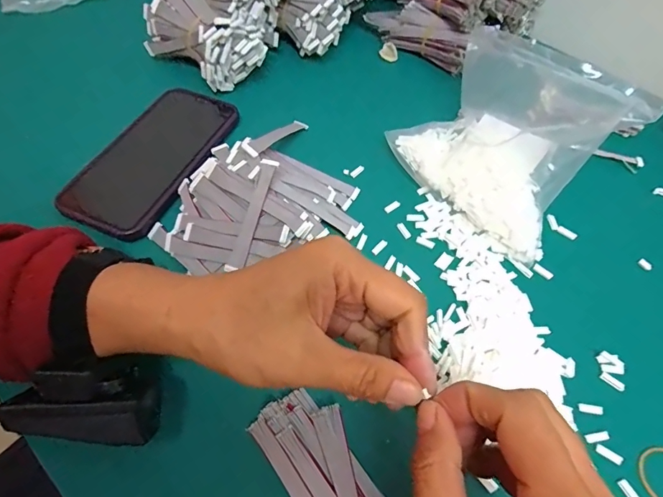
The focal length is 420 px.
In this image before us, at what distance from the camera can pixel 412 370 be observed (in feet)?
0.604

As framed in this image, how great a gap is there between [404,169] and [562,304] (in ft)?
0.530

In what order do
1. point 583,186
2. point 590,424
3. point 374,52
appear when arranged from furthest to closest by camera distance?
point 374,52 > point 583,186 > point 590,424

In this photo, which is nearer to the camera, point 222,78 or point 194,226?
point 194,226

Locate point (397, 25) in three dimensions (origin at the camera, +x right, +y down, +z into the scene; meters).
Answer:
(0.069, -0.235, 0.444)

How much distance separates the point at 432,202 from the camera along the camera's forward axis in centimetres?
34.6

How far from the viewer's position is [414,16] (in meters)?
0.435

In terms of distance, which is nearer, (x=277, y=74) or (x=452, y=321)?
(x=452, y=321)

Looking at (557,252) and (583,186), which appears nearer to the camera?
(557,252)

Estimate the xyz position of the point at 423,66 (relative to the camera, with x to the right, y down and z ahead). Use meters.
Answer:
(0.098, -0.196, 0.454)

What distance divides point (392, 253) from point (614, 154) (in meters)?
0.242

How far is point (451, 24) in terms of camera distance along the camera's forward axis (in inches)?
16.62

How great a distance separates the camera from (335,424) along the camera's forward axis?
240 millimetres

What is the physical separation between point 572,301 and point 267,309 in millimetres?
242

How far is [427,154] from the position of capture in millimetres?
351

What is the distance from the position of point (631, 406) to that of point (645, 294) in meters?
0.091

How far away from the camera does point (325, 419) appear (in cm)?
24.2

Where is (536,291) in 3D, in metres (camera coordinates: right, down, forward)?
(0.149, 0.031, 0.309)

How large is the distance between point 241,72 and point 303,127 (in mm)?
88

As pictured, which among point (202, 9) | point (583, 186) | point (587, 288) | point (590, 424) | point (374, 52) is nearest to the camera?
point (590, 424)

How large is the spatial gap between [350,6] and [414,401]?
416mm

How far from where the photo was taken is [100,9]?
0.529 meters

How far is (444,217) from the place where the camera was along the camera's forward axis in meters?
0.337
